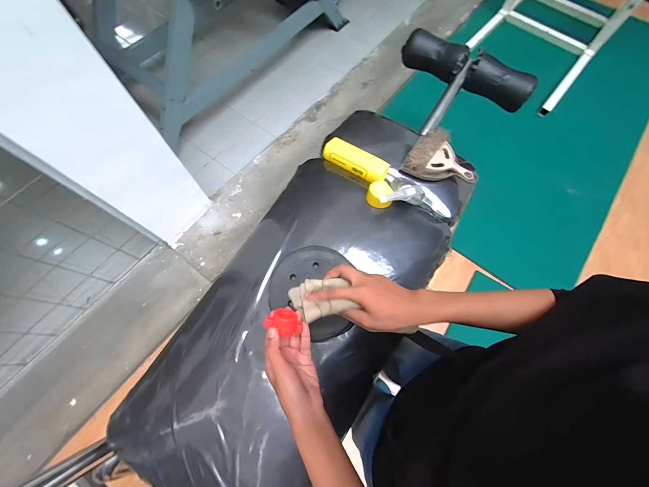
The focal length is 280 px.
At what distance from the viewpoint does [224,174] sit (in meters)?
1.784

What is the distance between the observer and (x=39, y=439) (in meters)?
1.069

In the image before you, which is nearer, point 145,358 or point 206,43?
point 145,358

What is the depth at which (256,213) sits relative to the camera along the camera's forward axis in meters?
1.406

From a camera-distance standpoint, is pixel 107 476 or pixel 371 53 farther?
pixel 371 53

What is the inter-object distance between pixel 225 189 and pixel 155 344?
0.786 metres

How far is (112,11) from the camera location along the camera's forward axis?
1.561 meters

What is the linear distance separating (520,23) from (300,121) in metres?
1.685

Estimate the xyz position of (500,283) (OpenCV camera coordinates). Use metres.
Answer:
(0.822, 0.185, 1.294)

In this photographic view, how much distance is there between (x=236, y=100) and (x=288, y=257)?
1901 millimetres

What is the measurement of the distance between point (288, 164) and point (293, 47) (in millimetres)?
1268

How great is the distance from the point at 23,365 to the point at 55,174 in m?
0.978

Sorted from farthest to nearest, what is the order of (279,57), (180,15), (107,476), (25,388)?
(279,57), (180,15), (25,388), (107,476)

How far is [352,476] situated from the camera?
0.332 m

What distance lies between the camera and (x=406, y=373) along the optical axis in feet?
1.979

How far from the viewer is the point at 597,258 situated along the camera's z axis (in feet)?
4.488

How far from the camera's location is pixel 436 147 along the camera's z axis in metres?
0.781

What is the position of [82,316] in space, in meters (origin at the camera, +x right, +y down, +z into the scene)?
(-1.112, 0.335, 1.275)

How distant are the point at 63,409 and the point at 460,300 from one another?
1.550 meters

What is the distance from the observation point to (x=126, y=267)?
4.372 feet

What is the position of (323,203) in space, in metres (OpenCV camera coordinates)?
(-0.003, -0.105, 0.726)

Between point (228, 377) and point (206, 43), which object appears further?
point (206, 43)

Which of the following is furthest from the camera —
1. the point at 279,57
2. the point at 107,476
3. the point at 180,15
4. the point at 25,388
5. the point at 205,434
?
the point at 279,57
